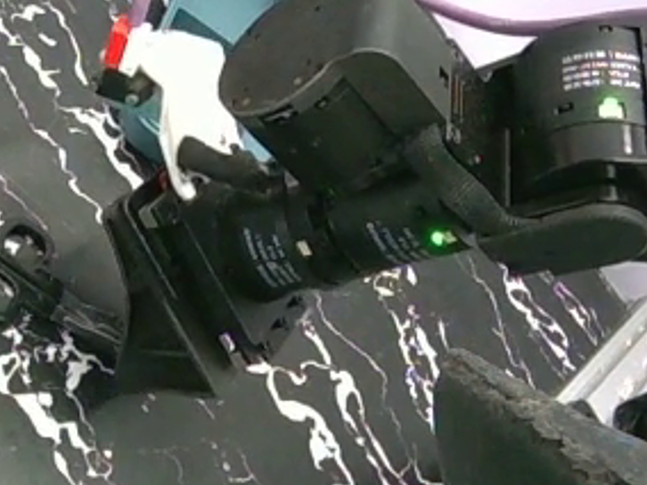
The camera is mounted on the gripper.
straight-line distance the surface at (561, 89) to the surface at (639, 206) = 0.05 m
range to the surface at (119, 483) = 0.44 m
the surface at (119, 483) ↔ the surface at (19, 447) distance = 0.06 m
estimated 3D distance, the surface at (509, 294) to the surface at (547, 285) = 0.05 m
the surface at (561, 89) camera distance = 0.32 m
